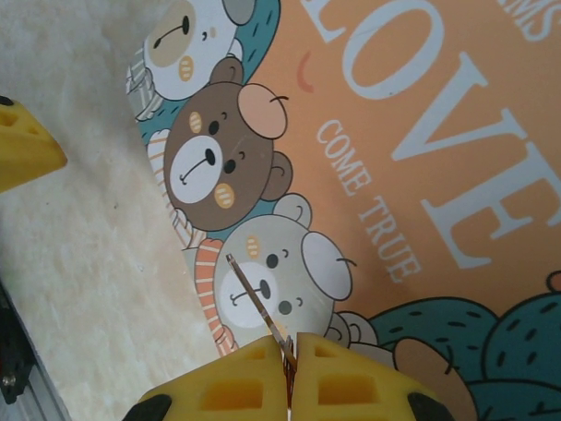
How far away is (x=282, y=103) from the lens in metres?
0.106

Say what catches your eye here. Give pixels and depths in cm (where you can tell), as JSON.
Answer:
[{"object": "thin key", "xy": [258, 301]}, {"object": "orange tin", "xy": [430, 132], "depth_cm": 8.2}]

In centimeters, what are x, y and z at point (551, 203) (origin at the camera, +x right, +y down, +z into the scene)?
(5.2, -0.1, 6.9)

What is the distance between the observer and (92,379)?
0.298 metres

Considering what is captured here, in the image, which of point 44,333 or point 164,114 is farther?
point 44,333

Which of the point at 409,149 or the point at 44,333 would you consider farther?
the point at 44,333

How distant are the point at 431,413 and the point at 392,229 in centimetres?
4.1

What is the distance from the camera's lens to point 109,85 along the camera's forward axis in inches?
11.71

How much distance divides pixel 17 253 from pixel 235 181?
15.54 inches

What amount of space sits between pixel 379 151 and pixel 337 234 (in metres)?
0.023

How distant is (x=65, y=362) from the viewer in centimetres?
32.5

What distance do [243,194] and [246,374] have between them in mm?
57

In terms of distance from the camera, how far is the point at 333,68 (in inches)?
3.82

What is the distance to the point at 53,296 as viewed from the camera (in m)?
0.343

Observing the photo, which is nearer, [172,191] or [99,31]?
[172,191]

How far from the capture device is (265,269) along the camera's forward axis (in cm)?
10.8

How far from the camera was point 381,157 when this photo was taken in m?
0.089

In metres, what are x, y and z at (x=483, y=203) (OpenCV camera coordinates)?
(0.043, -0.001, 0.075)
